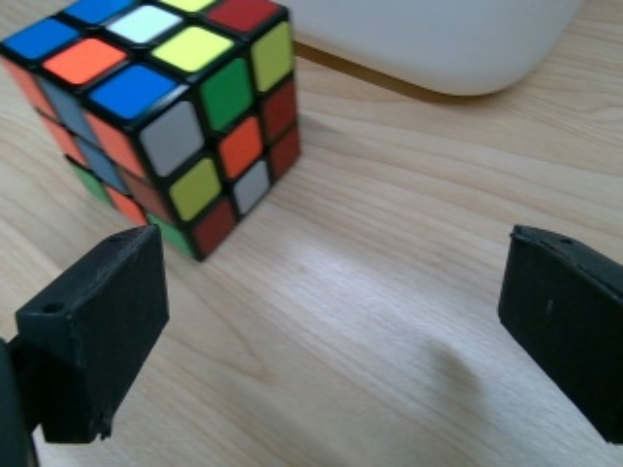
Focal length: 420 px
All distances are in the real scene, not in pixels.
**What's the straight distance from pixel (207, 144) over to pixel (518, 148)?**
approx 0.115 m

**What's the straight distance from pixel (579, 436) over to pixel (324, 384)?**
approx 0.063 m

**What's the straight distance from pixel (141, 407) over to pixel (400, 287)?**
approx 0.079 m

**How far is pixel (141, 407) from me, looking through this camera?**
Approximately 0.109 m.

